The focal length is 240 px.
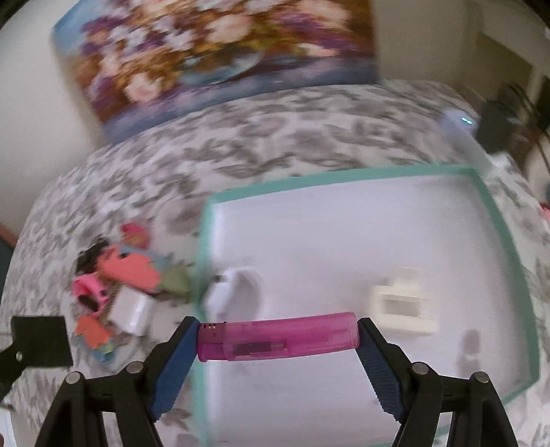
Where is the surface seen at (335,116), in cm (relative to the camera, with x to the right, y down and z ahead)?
(8.7, -15.8, 31.4)

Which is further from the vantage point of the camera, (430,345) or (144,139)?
(144,139)

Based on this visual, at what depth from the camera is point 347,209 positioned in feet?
0.733

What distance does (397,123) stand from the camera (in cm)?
28.8

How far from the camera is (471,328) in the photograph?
0.446 ft

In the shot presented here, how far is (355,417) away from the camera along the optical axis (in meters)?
0.125

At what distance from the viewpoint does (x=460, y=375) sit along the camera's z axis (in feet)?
0.388

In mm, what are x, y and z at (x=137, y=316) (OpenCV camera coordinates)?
(-134, 85, 188)

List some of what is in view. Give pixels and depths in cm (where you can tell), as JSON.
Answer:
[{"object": "pink lighter", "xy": [278, 340], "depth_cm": 10.0}, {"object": "black block", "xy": [41, 342]}, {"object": "cream block", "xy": [402, 305], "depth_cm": 14.8}]

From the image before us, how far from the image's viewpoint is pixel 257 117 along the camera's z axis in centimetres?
34.9

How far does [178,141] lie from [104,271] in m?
0.259

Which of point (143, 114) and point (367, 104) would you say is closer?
point (367, 104)

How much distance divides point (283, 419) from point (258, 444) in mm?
32

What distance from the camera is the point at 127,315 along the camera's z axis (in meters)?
0.185

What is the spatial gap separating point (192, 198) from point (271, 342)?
22.3 cm

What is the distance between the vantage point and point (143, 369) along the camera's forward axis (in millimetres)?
60

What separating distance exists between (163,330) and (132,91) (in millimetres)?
460

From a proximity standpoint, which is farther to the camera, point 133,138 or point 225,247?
point 133,138
